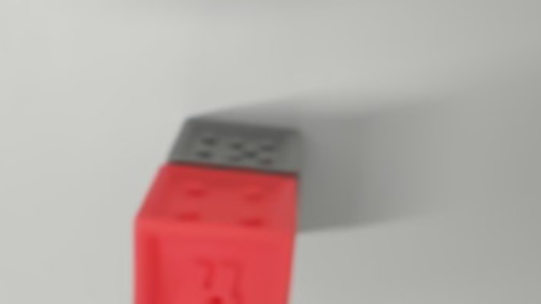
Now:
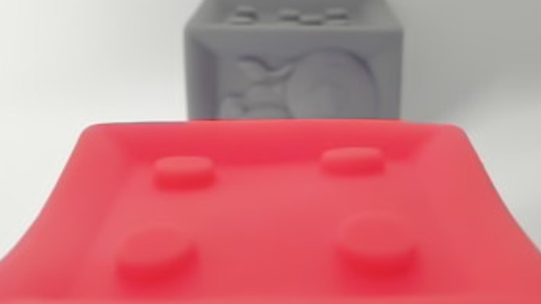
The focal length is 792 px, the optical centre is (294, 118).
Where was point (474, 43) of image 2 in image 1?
[360, 166]
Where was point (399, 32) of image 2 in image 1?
[297, 172]
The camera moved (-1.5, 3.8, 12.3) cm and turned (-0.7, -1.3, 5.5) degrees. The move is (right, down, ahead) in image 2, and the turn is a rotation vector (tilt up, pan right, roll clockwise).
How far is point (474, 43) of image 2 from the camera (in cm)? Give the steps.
Same point in image 1: (360, 166)
Lens distortion: small
Corrected for the turn = (360, 166) rotated by (0.7, 1.3, -5.5) degrees = (382, 149)
Parallax in y = 149 - 43 = 106 px
Pixels from centre = 149 - 118 = 31 px
Depth = (focal length × move down - pixels from centre × move ahead) / parallax = (792 × 3.8 - 31 × 12.3) / 106 = (3009.6 - 381.3) / 106 = 2628.3 / 106 = 24.8 cm
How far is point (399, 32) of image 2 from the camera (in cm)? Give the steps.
Same point in image 1: (297, 172)
Lens distortion: small
Corrected for the turn = (297, 172) rotated by (0.7, 1.3, -5.5) degrees = (320, 161)
Parallax in y = 161 - 32 = 129 px
Pixels from centre = 161 - 118 = 43 px
Depth = (focal length × move down - pixels from centre × move ahead) / parallax = (792 × 3.8 - 43 × 12.3) / 129 = (3009.6 - 528.9) / 129 = 2480.7 / 129 = 19.2 cm
